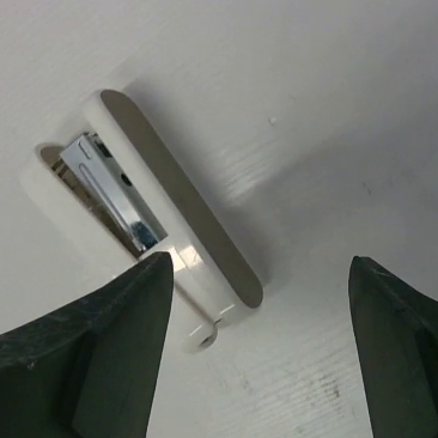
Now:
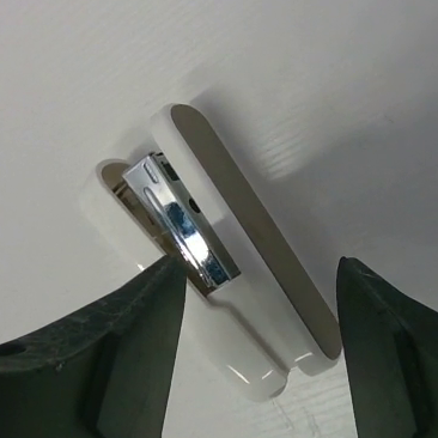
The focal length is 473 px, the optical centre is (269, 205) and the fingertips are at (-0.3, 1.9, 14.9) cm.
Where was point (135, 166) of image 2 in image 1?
[71, 145]
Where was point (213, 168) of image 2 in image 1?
[142, 145]
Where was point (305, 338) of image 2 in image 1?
[227, 290]
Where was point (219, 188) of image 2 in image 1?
[147, 162]
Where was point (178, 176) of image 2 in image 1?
[111, 154]
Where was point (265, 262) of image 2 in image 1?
[189, 226]
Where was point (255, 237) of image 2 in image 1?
[180, 205]
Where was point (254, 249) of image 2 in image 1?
[180, 215]
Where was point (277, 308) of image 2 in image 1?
[200, 265]
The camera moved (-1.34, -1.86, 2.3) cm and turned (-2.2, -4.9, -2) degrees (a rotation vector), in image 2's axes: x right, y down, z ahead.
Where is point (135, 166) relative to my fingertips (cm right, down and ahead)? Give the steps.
Match in image 1: (71, 145)
Lens distortion: small
With the camera's turn undone = (71, 145) rotated by (2.2, 4.9, 2) degrees = (118, 123)
Disparity in y = 123 - 166 = -43 px
Pixels from centre = 123 - 205 = -82 px
Depth = (focal length * move down - pixels from centre * move ahead) / disparity = (473 * (-1.86) - (-82) * 2.3) / (-43) = (-879.78 - (-188.6)) / (-43) = -691.18 / (-43) = 16.1 cm
Right of the camera = (x - centre x) * depth / focal length = (135 - 269) * 16.1 / 473 = -4.6 cm
Down from the camera = (y - centre y) * depth / focal length = (166 - 205) * 16.1 / 473 = -1.3 cm
From the fingertips = (right, down, depth) - fingertips = (-4.6, -1.3, 16.1) - (-0.3, 1.9, 14.9) = (-4.3, -3.2, 1.2) cm
Between the fingers? no
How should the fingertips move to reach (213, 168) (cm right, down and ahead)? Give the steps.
Match in image 1: (142, 145)
Lens distortion: small
With the camera's turn undone = (142, 145) rotated by (2.2, 4.9, 2) degrees = (186, 124)
Disparity in y = 124 - 168 = -44 px
Pixels from centre = 124 - 205 = -81 px
Depth = (focal length * move down - pixels from centre * move ahead) / disparity = (473 * (-1.86) - (-81) * 2.3) / (-44) = (-879.78 - (-186.3)) / (-44) = -693.48 / (-44) = 15.8 cm
Right of the camera = (x - centre x) * depth / focal length = (213 - 269) * 15.8 / 473 = -1.9 cm
Down from the camera = (y - centre y) * depth / focal length = (168 - 205) * 15.8 / 473 = -1.2 cm
From the fingertips = (right, down, depth) - fingertips = (-1.9, -1.2, 15.8) - (-0.3, 1.9, 14.9) = (-1.6, -3.1, 0.9) cm
Between the fingers? no
